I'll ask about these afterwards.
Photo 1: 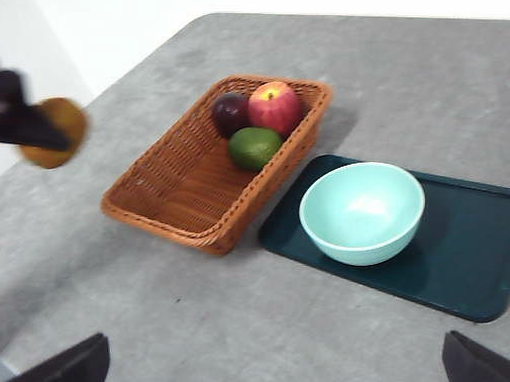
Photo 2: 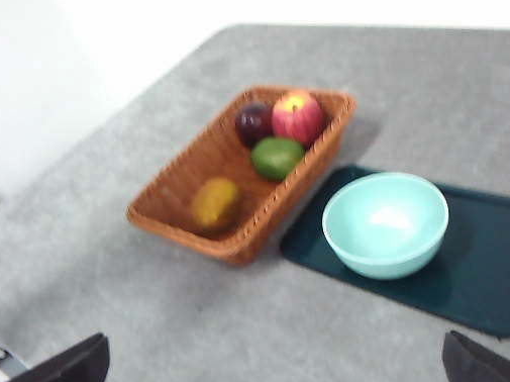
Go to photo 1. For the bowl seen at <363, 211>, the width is 11.9 centimetres.
